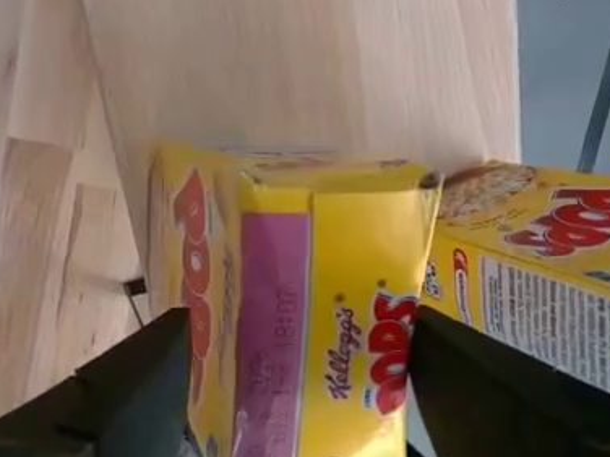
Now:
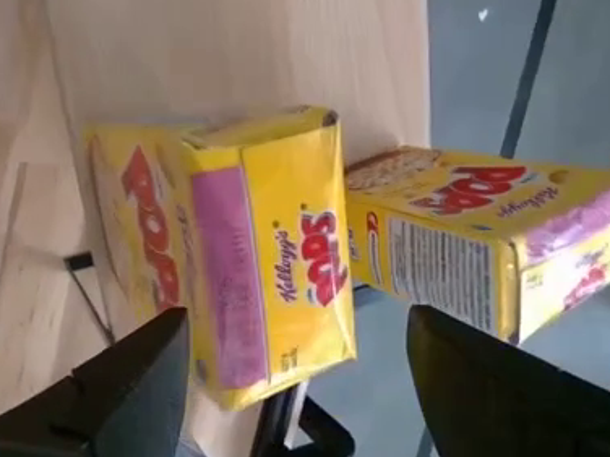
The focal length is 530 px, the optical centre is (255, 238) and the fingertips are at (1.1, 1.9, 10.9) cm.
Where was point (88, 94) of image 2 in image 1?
[136, 119]
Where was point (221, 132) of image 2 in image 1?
[293, 169]
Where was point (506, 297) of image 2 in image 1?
out of view
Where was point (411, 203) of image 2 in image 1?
[507, 238]
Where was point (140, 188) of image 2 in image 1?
[190, 217]
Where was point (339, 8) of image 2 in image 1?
[414, 9]
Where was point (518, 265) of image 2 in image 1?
out of view
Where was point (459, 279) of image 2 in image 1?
[575, 336]
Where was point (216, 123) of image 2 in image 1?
[288, 158]
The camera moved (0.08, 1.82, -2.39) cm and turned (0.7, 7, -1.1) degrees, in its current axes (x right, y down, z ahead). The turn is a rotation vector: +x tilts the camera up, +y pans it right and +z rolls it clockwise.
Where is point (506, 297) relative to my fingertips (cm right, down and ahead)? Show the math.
In image 1: out of view, so can't triangulate
Depth ≈ 17.5 cm
Right of the camera = (x - centre x) × depth / focal length = (506 - 255) × 17.5 / 530 = 8.3 cm
Down from the camera = (y - centre y) × depth / focal length = (297 - 238) × 17.5 / 530 = 1.9 cm
From the fingertips = (right, down, depth) - fingertips = (8.3, 1.9, 17.5) - (1.1, 1.9, 10.9) = (7.2, 0.0, 6.6) cm
If I closed now, would that point be between the fingertips? no
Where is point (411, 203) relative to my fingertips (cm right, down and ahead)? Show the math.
In image 1: (507, 238)
Lens distortion: small
Corrected for the turn = (507, 238) rotated by (-0.7, -7, 1.1) degrees = (432, 248)
Disparity in y = 248 - 203 = 45 px
Pixels from centre = 248 - 238 = 10 px
Depth = (focal length × move down - pixels from centre × move ahead) / disparity = (530 × 1.82 - 10 × (-2.39)) / 45 = (964.6 - (-23.9)) / 45 = 988.5 / 45 = 22.0 cm
Right of the camera = (x - centre x) × depth / focal length = (411 - 255) × 22.0 / 530 = 6.5 cm
Down from the camera = (y - centre y) × depth / focal length = (203 - 238) × 22.0 / 530 = -1.5 cm
From the fingertips = (right, down, depth) - fingertips = (6.5, -1.5, 22.0) - (1.1, 1.9, 10.9) = (5.4, -3.4, 11.1) cm
If I closed now, would that point be between the fingertips? no
